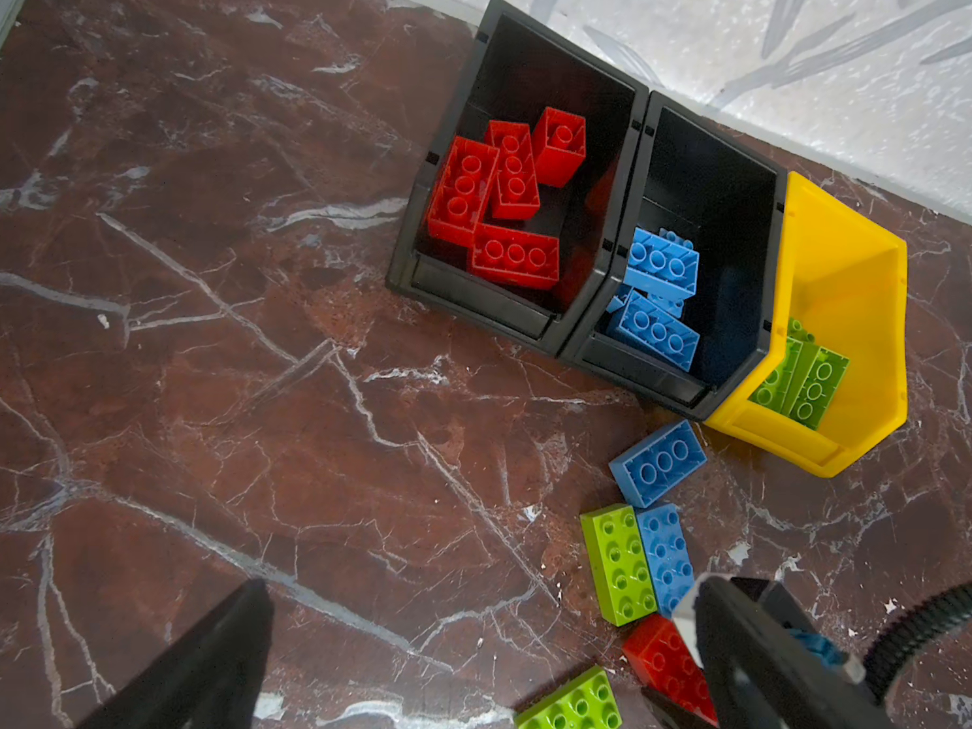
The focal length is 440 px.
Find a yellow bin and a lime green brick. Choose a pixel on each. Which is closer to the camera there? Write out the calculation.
Yellow bin: at (841, 284), depth ≈ 37.8 cm
Lime green brick: at (611, 529), depth ≈ 29.0 cm
Comparison: 29.0 < 37.8
Closer to the camera: lime green brick
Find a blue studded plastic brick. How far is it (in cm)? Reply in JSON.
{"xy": [667, 456], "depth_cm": 31.3}
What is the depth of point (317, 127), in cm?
31.2
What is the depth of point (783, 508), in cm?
35.8
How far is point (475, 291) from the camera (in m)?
0.277
